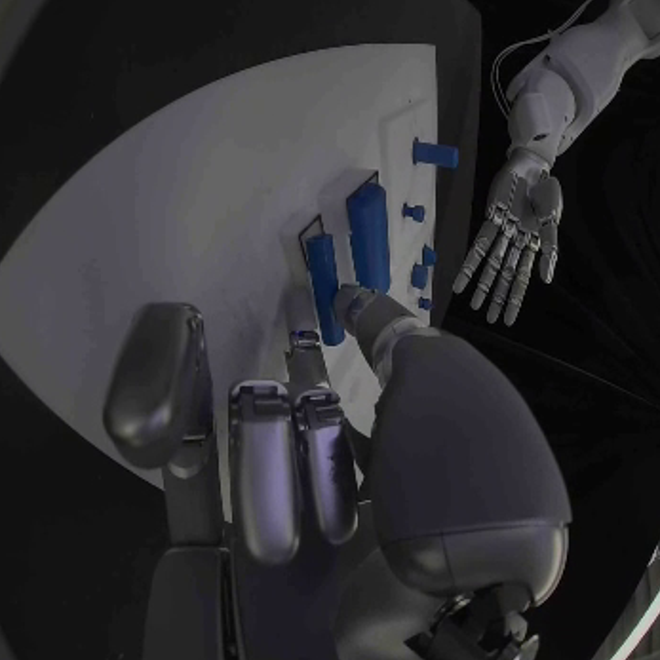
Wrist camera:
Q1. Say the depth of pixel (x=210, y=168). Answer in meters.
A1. Its depth is about 0.094 meters.

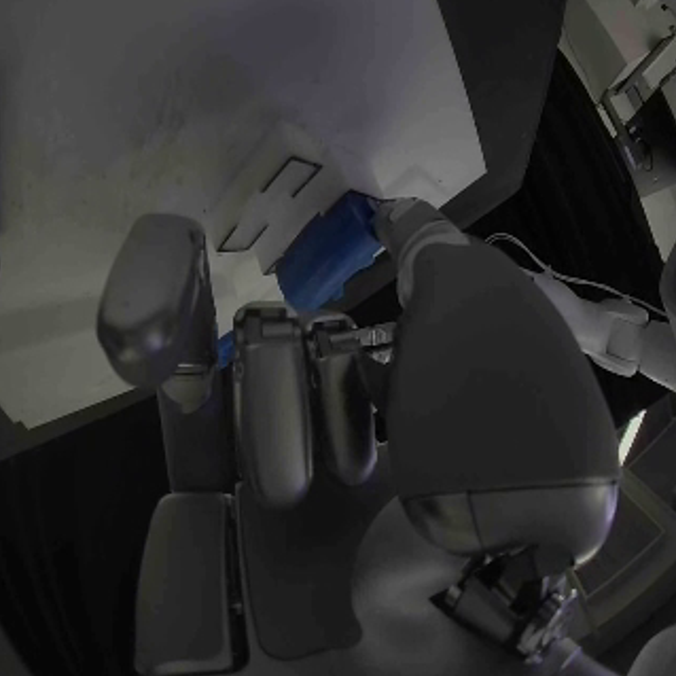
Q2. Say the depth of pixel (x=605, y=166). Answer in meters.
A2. Its depth is about 0.785 meters.

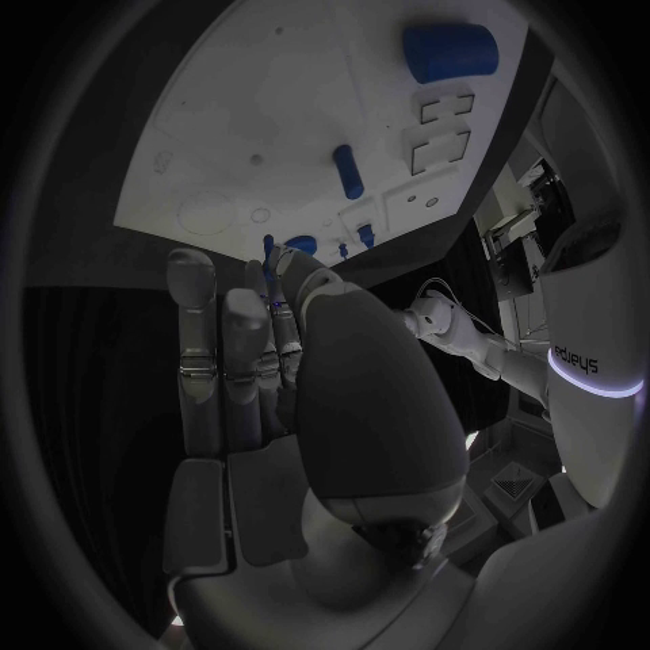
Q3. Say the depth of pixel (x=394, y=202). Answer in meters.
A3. Its depth is about 0.228 meters.

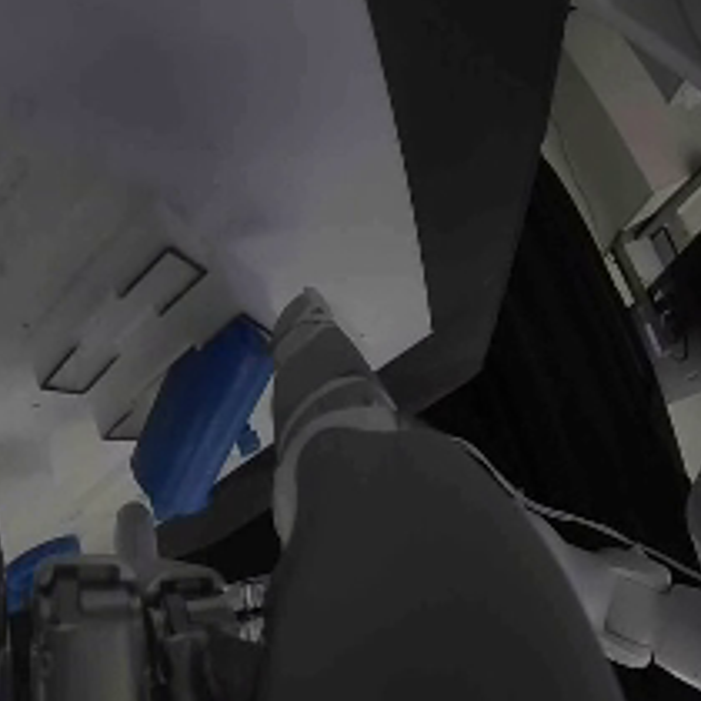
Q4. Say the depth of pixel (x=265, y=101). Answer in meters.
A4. Its depth is about 0.111 meters.

